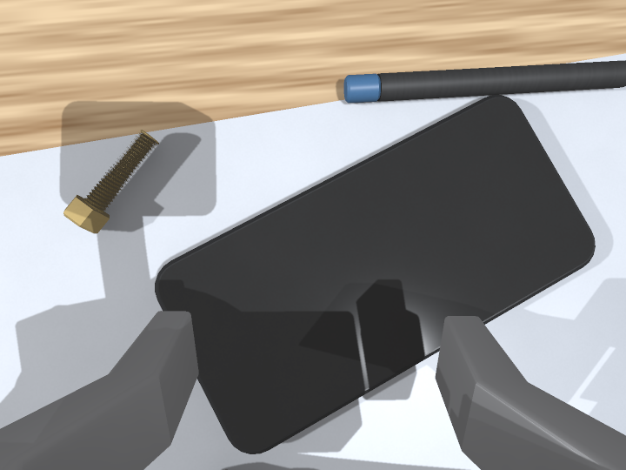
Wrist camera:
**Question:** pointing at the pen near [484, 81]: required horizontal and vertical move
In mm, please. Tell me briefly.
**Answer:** Roughly 62 mm to the right and 65 mm up.

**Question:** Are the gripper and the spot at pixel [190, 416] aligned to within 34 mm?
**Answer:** no

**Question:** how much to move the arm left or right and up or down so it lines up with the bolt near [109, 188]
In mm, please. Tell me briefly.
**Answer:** About 73 mm to the left and 31 mm up.

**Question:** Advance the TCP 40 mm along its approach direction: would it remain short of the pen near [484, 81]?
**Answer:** yes

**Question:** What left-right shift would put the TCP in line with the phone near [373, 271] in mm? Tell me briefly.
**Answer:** Something like 20 mm to the right.

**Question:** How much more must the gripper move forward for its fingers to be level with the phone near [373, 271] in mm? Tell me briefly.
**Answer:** 39 mm forward.

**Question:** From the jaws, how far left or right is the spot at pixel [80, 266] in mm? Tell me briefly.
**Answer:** Maybe 86 mm to the left.

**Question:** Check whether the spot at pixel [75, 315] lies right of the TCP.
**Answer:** no

